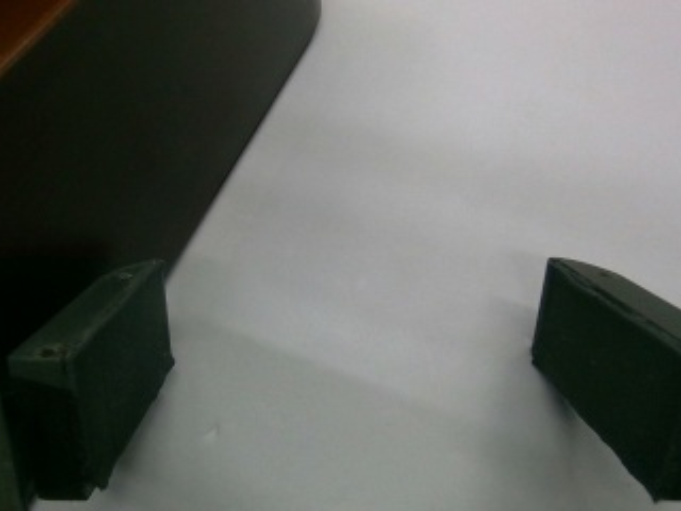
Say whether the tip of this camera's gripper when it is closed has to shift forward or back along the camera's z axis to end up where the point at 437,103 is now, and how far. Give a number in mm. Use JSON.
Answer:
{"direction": "forward", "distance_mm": 28}

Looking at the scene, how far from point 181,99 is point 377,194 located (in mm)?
55

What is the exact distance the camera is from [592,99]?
13.9 centimetres

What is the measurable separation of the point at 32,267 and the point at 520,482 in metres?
0.098

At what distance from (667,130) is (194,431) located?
5.71 inches

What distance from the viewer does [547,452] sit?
0.094 meters

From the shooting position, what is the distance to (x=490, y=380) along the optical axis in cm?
10.1

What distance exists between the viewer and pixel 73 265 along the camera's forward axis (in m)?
0.079

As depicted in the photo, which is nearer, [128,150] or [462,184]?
[128,150]

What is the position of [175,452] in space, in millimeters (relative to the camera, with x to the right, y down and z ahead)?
(-35, 42, 95)

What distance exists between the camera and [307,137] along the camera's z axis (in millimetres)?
136

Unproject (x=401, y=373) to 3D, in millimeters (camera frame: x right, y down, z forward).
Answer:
(13, 26, 102)

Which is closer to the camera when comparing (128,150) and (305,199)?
(128,150)

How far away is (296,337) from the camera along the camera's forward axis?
0.107 meters

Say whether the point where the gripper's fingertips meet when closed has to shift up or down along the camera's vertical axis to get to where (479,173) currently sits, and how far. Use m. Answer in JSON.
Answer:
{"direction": "up", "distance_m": 0.031}

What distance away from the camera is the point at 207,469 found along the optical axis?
9.4cm

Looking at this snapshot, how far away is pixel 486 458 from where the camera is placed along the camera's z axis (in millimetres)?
93

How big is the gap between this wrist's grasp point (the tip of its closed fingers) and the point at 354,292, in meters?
0.002

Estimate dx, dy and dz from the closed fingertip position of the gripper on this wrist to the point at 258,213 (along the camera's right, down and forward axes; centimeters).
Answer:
(-2.4, -2.0, 1.1)

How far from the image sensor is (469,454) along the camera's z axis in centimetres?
9.4

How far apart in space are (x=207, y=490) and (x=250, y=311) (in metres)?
0.039

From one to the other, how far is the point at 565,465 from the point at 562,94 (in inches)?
4.05

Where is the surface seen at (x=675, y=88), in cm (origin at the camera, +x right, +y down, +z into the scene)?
(9.7, -4.9, 13.9)

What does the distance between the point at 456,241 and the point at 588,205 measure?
3.5cm
